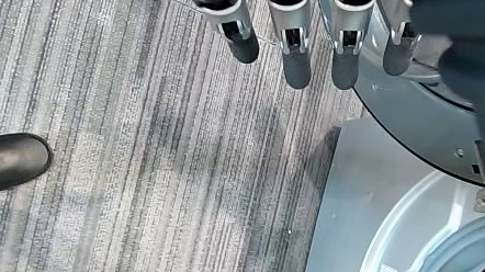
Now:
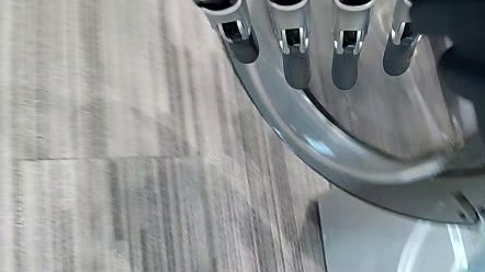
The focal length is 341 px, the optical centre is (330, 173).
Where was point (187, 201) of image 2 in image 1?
[216, 69]
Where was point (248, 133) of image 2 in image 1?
hidden
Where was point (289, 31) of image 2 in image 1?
on the gripper
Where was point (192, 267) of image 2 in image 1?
[198, 134]
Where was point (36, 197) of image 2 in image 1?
[77, 2]
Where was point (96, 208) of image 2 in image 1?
[128, 37]
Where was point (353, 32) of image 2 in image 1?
on the gripper
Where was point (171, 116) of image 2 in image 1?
out of view
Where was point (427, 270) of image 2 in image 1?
[417, 225]
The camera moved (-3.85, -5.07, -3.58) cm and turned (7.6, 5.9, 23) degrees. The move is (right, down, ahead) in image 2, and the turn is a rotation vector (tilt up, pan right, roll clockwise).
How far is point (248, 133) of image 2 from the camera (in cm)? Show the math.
Same point in image 1: hidden, so can't triangulate
Depth ≈ 72.3 cm
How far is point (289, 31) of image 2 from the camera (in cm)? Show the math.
Same point in image 1: it moves with the camera, so can't triangulate
Depth ≈ 14.6 cm
